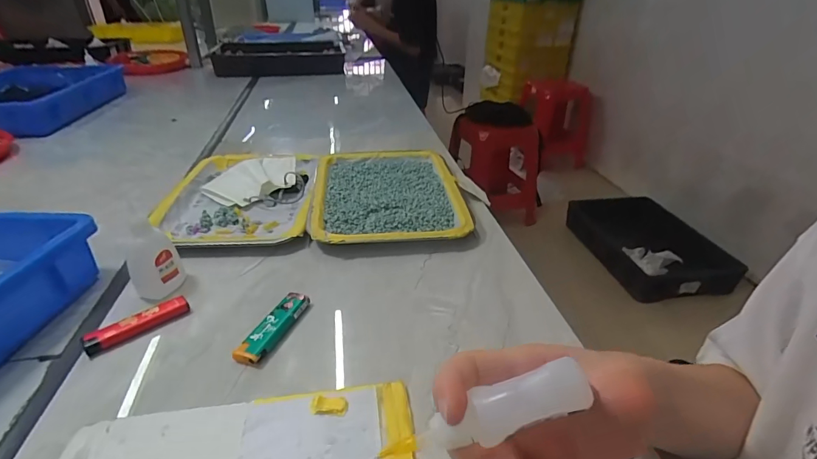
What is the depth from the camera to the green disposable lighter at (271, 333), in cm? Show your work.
Edges: (304, 295), (240, 363)
True size parallel to the image plane ≈ 7.9 cm
Size in pixels = √((304 − 240)² + (363 − 295)²) = 93 px
Focal length ≈ 420 px
Distance from the camera = focal length × true size / size in pixels = 420 × 7.9 / 93 = 35.7 cm
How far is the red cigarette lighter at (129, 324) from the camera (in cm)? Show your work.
Edges: (83, 348), (186, 300)
True size parallel to the image plane ≈ 9.6 cm
Size in pixels = √((186 − 83)² + (348 − 300)²) = 114 px
Distance from the camera = focal length × true size / size in pixels = 420 × 9.6 / 114 = 35.4 cm
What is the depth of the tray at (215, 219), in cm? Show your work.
Edges: (149, 215), (308, 214)
True size parallel to the image plane ≈ 20.9 cm
Size in pixels = √((308 − 149)² + (215 − 214)²) = 159 px
Distance from the camera = focal length × true size / size in pixels = 420 × 20.9 / 159 = 55.2 cm
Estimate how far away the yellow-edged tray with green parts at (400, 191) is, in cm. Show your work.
Edges: (307, 229), (474, 221)
True size parallel to the image plane ≈ 22.5 cm
Size in pixels = √((474 − 307)² + (229 − 221)²) = 167 px
Distance from the camera = focal length × true size / size in pixels = 420 × 22.5 / 167 = 56.6 cm
